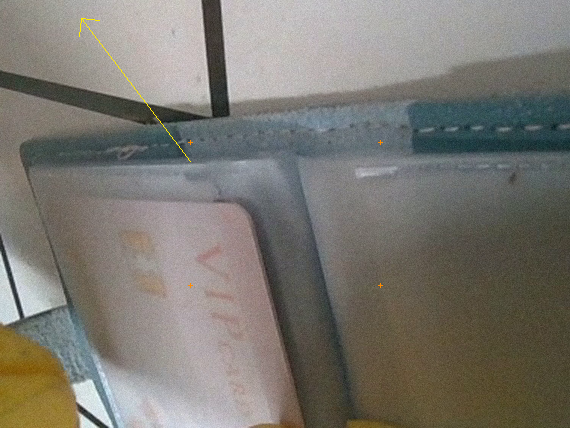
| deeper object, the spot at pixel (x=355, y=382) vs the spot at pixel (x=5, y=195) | The spot at pixel (x=5, y=195). |
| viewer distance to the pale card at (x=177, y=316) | 10.5 cm. |
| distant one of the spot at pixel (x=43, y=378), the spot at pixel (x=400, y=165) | The spot at pixel (x=43, y=378). |
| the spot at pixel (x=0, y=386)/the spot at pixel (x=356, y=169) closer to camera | The spot at pixel (x=356, y=169). |
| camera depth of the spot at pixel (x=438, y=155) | 6.4 cm. |
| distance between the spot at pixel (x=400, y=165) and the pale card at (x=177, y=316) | 5.4 cm. |
